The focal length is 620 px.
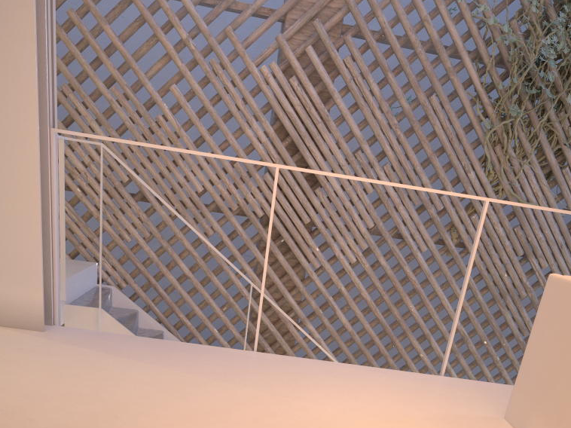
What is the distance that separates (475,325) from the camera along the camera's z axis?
3352 millimetres

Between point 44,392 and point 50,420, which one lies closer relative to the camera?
point 50,420

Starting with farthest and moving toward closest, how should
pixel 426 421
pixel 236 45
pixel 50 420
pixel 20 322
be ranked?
pixel 236 45 → pixel 20 322 → pixel 426 421 → pixel 50 420

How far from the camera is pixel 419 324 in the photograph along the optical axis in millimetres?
3307

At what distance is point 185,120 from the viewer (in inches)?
183

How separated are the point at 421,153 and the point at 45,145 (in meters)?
3.34

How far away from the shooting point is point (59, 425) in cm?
106

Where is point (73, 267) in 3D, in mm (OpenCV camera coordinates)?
(-906, 214, 2802)

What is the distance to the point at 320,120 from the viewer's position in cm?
317

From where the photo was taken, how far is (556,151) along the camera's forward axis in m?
3.43

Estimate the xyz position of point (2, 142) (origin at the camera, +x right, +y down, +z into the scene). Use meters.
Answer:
(-0.67, -0.15, 1.67)

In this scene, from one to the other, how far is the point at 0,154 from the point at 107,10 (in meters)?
3.13

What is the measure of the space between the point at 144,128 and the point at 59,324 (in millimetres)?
1377

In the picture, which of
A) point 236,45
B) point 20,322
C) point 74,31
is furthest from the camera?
point 74,31

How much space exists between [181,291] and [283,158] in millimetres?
753

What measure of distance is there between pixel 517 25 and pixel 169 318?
2757 millimetres

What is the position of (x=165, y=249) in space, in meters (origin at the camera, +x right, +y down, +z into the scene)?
(-0.56, 0.15, 3.09)

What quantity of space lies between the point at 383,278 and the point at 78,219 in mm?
1484

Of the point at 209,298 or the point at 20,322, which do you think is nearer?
the point at 20,322

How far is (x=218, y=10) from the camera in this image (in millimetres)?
3138

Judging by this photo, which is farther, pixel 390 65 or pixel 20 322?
pixel 390 65

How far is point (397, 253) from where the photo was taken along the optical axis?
3.26m

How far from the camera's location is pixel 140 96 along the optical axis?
4.64 metres
